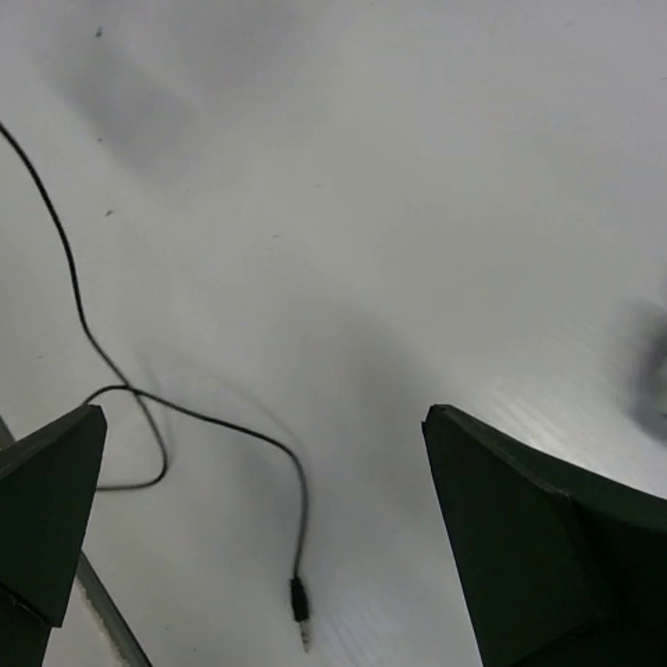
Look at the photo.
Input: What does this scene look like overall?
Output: A thin black cable with a metal-tipped connector lies loosely on a pale grey surface, crossing over itself on the left. Two dark green gripper fingers reach in from the lower left and lower right. A blurry dark object is partly visible at the right edge.
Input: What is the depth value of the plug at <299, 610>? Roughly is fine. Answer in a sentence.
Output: Judging by eye, the plug at <299, 610> is 0.27 metres from the camera.
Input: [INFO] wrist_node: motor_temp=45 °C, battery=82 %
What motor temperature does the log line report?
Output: 45 °C
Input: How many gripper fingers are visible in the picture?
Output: Two gripper fingers are visible.
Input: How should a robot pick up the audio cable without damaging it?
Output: Grip it gently by the black housing of the connector rather than pulling on the thin wire.
